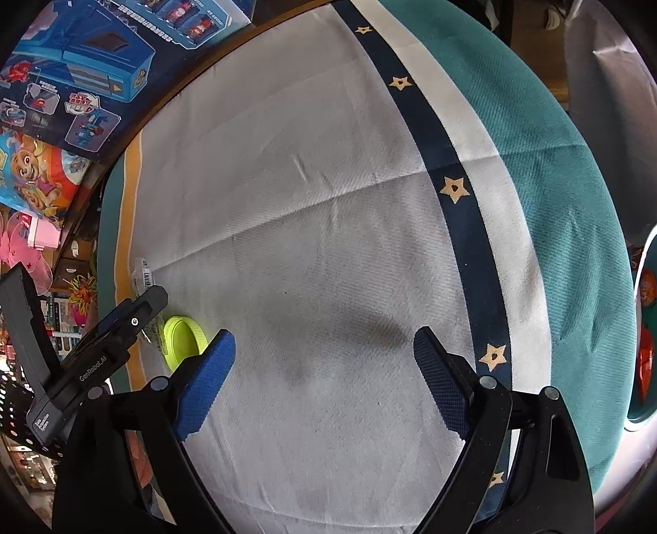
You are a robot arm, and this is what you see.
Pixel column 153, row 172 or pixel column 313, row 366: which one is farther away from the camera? pixel column 153, row 172
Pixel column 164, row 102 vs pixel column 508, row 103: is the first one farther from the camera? Yes
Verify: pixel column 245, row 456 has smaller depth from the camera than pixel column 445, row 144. No
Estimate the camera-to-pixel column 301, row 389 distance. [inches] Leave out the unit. 5.6
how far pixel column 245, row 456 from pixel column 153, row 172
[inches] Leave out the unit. 12.3
